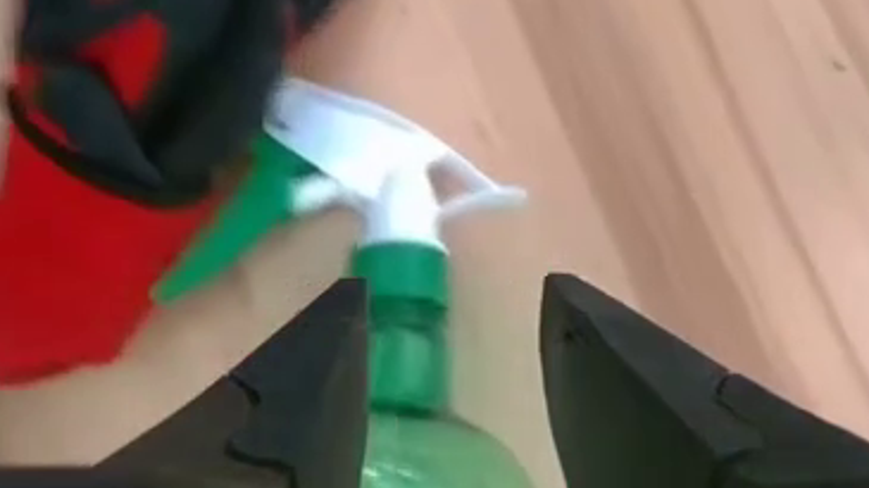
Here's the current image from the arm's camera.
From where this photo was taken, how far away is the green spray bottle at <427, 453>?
roughly 18.0 cm
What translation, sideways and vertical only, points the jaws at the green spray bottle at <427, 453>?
0.2 cm to the left and 6.8 cm down
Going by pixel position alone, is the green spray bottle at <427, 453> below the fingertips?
yes
